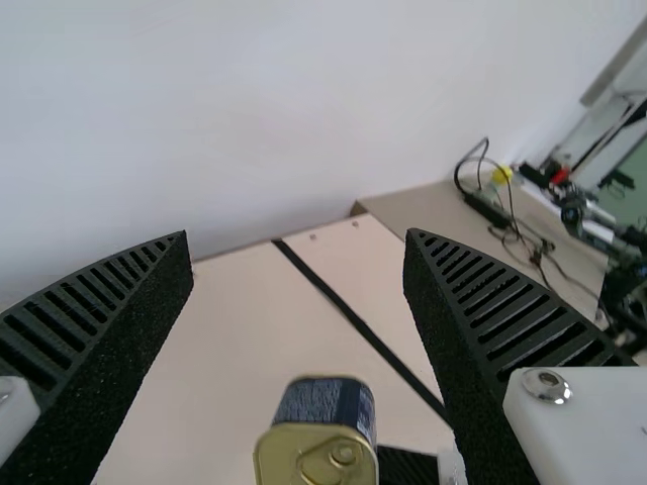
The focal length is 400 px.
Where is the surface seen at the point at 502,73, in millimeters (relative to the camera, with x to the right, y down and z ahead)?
(471, -428, 1028)

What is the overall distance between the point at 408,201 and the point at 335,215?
25.0 centimetres

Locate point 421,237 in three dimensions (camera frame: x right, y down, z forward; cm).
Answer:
(3.0, 0.1, 12.2)

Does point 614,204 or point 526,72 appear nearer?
point 526,72

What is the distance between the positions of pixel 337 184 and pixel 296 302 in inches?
12.57

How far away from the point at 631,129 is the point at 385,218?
2406 millimetres

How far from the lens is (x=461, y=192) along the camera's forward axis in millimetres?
1263

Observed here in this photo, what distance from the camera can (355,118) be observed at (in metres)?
0.70

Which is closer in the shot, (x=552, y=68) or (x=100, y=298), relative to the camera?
(x=100, y=298)

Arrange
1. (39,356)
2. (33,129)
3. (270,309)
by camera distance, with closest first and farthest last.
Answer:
(39,356), (33,129), (270,309)

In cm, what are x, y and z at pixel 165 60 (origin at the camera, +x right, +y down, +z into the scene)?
(-16.0, -17.8, 39.6)

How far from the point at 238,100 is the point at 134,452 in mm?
395

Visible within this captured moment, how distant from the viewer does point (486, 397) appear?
7.4cm

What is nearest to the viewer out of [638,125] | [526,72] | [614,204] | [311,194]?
[311,194]

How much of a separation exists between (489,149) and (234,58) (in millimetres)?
1160

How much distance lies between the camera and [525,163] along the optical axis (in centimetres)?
186.3

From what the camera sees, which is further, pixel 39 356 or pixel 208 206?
pixel 208 206

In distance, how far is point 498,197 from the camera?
50.71 inches

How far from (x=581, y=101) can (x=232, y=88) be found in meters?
1.89

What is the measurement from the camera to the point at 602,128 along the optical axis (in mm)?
2483

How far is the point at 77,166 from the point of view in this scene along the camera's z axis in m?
0.40

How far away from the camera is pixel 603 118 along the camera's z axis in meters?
2.46

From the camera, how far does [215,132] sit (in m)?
0.50
